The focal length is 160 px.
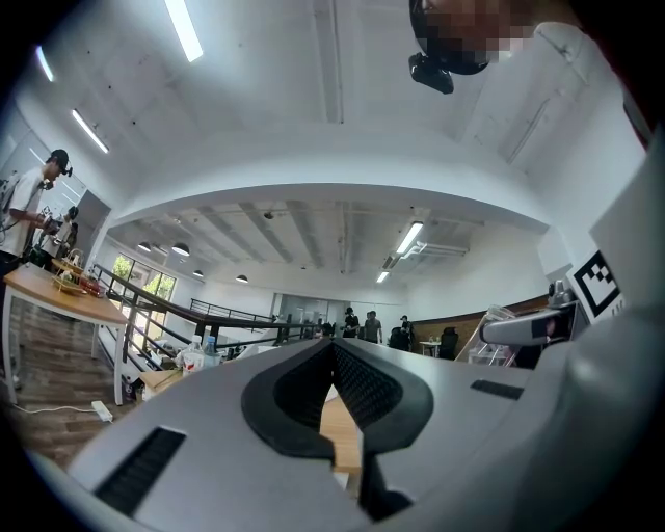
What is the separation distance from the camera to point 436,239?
3411 mm

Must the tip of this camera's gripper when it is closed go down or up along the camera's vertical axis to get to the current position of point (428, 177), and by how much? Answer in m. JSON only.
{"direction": "up", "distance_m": 0.803}

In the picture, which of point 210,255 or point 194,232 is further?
point 210,255

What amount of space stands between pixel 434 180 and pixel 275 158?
1.565m

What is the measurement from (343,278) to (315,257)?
1.566 m

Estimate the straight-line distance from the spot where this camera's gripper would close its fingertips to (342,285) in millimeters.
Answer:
6394

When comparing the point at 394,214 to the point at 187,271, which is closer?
the point at 394,214

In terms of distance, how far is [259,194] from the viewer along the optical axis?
1.337m

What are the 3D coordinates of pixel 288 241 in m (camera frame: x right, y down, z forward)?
(-1.504, -0.772, 5.380)

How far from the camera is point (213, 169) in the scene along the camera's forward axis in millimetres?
1549

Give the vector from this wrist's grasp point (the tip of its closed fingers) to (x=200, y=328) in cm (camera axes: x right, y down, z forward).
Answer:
(-91.7, 40.1, 75.0)

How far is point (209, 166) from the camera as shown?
1.618m

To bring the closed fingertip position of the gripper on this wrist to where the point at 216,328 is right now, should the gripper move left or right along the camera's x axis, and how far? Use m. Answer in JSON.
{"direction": "left", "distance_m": 0.883}

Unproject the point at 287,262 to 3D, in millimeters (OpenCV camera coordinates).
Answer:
(-1867, -50, 6546)

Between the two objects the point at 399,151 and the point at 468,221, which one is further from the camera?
the point at 468,221

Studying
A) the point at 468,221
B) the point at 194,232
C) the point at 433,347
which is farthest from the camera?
the point at 194,232

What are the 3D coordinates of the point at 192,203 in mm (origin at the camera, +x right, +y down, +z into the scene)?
(-1651, -722, 1451)

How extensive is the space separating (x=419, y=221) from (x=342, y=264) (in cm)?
349.2

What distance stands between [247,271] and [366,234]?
214.63 inches

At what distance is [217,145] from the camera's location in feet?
6.185

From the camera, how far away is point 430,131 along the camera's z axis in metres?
1.428

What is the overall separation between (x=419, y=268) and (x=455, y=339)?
2.761 metres

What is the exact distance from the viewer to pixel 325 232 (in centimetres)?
444.6

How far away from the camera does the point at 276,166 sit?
1.359m

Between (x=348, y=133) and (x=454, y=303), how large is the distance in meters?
4.130

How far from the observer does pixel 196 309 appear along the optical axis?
5688 mm

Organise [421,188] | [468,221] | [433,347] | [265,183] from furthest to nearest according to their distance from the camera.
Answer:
[433,347]
[468,221]
[265,183]
[421,188]
